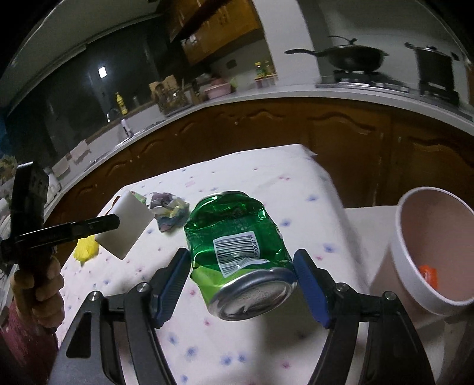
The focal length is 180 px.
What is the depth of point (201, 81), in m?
1.634
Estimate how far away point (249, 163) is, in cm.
42.4
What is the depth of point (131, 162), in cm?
119.9
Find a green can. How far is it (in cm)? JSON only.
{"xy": [242, 273], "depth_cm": 9.3}
